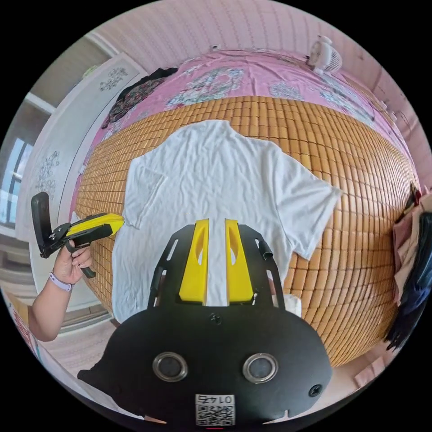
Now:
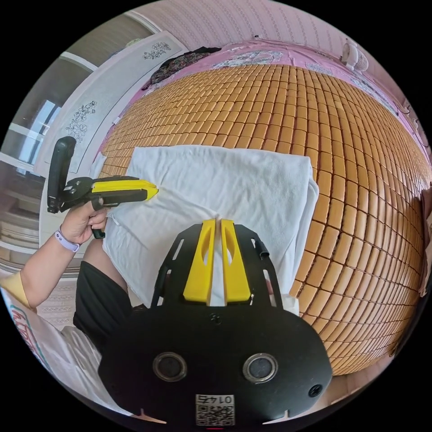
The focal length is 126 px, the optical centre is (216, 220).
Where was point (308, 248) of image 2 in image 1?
hidden
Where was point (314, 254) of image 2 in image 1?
hidden
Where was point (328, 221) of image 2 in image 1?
hidden
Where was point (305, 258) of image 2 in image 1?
hidden
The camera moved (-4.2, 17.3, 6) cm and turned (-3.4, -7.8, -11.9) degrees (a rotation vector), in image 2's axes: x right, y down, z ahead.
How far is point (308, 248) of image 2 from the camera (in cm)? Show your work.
In image 1: hidden, so can't triangulate
Depth by eye: about 13.9 cm
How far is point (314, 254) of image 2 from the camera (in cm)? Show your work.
In image 1: hidden, so can't triangulate
Depth by eye: about 13.4 cm
